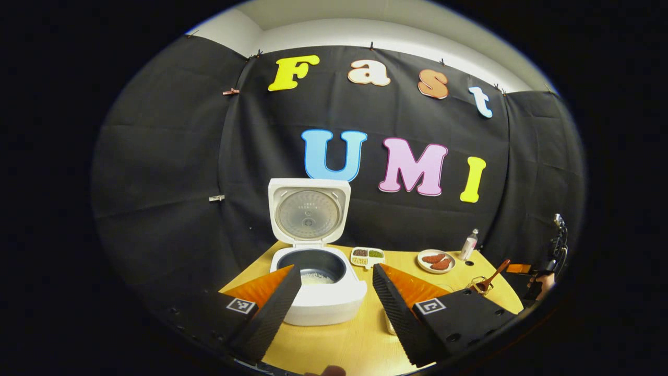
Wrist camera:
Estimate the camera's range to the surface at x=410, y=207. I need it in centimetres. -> 79
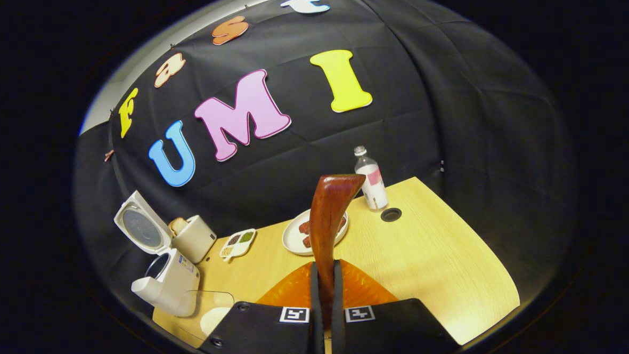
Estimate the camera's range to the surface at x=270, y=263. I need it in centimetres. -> 40
